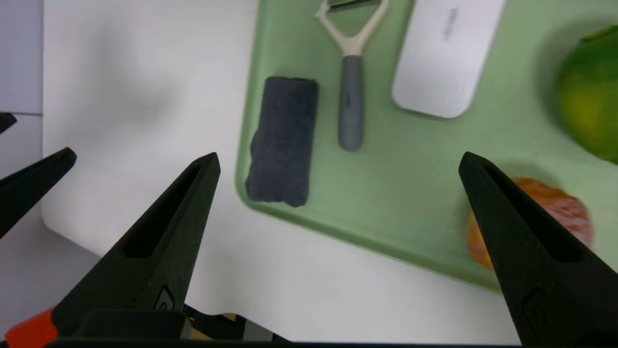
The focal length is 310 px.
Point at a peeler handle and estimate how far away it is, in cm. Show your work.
Pixel: (350, 102)
Opposite edges: (350, 151), (354, 55)
Apparent size = sqrt((354 - 350)^2 + (151 - 55)^2) = 96 px
True size ≈ 8.6 cm
Distance from the camera = focal length * true size / apparent size = 310 * 8.6 / 96 = 27.8 cm
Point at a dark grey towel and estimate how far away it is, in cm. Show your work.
Pixel: (282, 144)
Opposite edges: (275, 201), (287, 78)
Apparent size = sqrt((287 - 275)^2 + (201 - 78)^2) = 124 px
True size ≈ 11.6 cm
Distance from the camera = focal length * true size / apparent size = 310 * 11.6 / 124 = 29.0 cm
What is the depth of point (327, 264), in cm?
32.9
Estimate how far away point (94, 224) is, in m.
0.50
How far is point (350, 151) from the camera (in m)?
0.30
